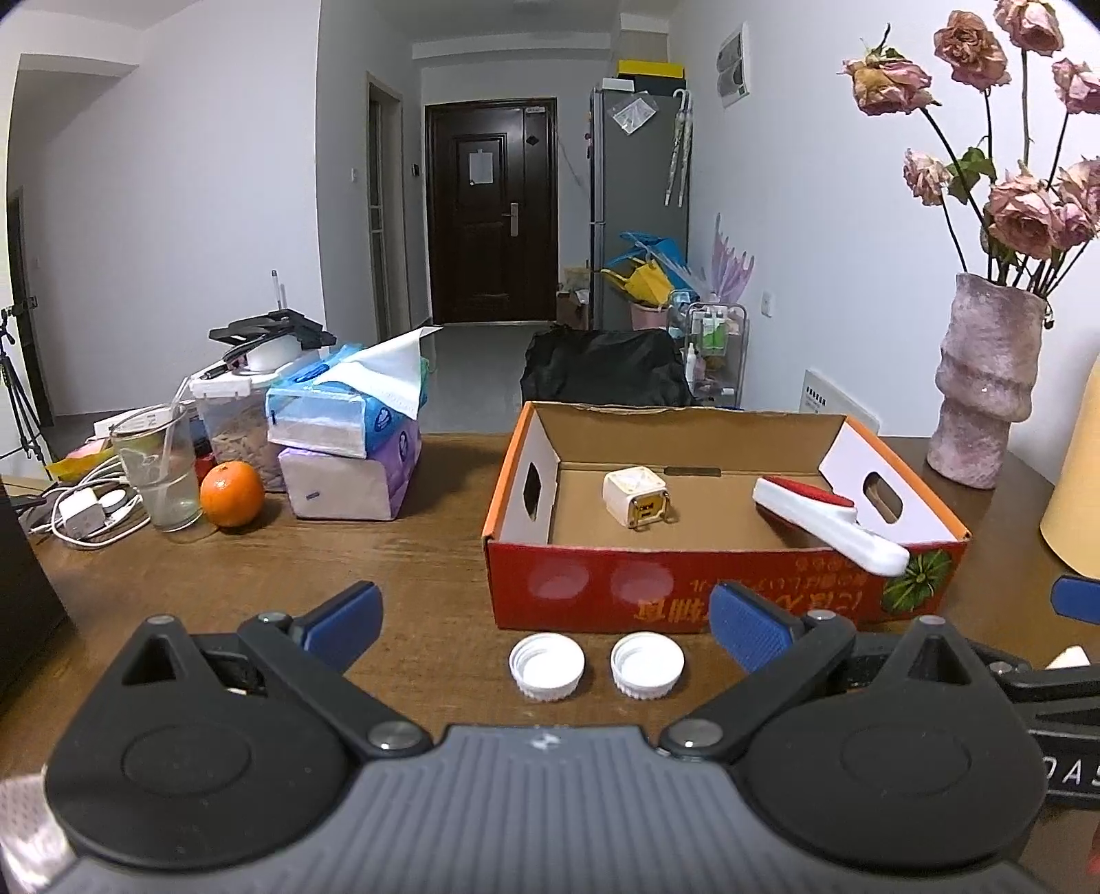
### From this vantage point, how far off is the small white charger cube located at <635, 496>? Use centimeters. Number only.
39.9

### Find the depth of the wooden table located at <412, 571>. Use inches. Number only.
14.4

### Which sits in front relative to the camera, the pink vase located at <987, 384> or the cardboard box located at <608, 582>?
cardboard box

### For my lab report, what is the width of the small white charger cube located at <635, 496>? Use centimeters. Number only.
5.3

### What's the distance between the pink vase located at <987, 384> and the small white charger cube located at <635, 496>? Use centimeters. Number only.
42.0

